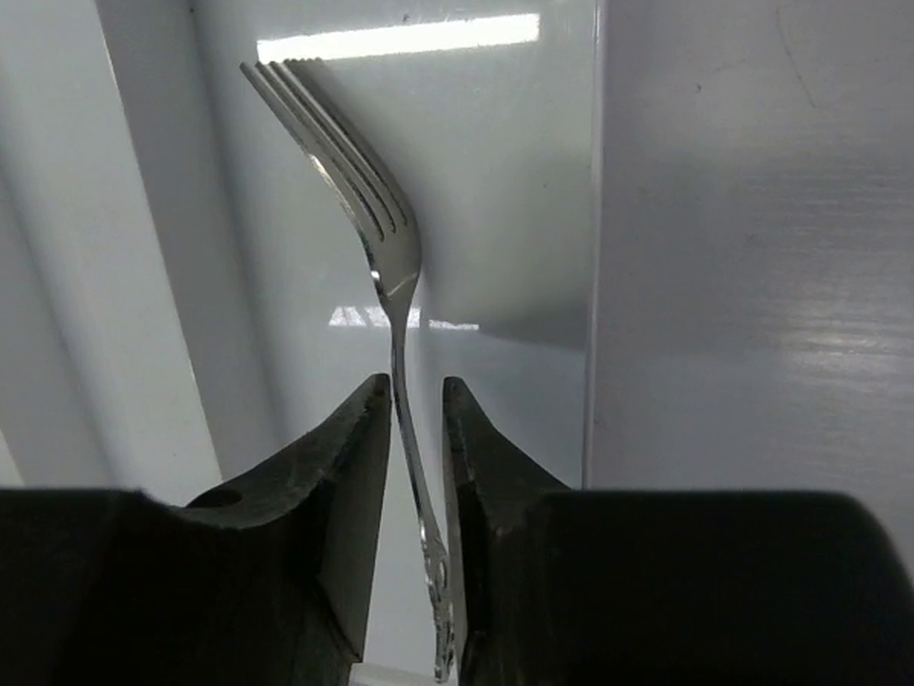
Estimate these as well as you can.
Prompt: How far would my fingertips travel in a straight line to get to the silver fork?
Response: 5.0 cm

